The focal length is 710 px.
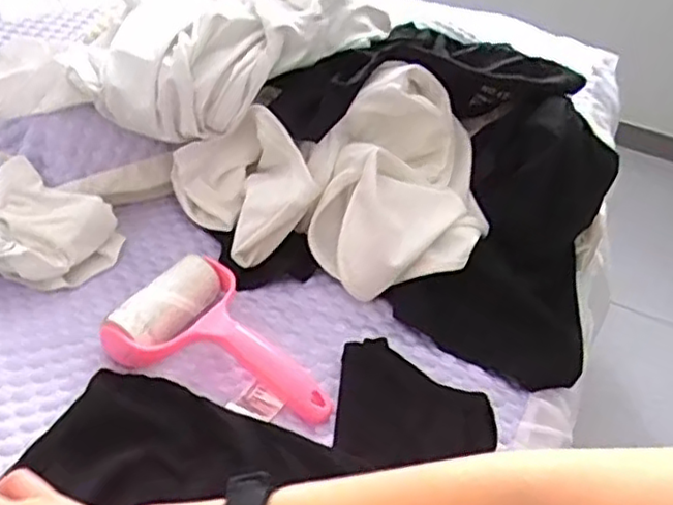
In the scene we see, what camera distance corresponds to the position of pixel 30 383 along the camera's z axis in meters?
0.570

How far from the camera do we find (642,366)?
1.450m

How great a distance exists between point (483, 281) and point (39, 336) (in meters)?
0.392

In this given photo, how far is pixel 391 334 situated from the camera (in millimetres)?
644

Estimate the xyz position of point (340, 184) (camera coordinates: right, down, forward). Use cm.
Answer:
(0.4, -6.5, 67.9)

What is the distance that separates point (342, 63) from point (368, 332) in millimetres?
278

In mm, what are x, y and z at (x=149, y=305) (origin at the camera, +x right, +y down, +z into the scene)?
(-155, 44, 587)

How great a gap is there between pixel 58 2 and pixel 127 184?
2.116 ft

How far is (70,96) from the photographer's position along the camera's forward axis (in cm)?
69.2

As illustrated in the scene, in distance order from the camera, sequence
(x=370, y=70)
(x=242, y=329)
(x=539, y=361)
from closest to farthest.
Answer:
(x=242, y=329)
(x=539, y=361)
(x=370, y=70)

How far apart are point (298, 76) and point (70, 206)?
0.263 m

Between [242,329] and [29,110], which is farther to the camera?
[29,110]

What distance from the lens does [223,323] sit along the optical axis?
58.4 centimetres

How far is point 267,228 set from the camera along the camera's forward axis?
681 mm

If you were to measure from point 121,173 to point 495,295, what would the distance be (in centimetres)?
40.1

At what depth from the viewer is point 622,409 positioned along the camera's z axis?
1459mm

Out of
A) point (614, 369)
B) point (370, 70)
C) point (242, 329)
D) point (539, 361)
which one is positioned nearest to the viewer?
point (242, 329)

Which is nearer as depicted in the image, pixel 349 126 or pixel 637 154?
pixel 349 126

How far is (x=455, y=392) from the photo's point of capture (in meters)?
0.581

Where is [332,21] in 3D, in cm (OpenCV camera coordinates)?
(-0.4, -24.9, 75.9)

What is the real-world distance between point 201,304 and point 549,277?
1.073ft

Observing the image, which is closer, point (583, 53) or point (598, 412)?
point (583, 53)

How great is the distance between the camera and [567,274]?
27.30 inches
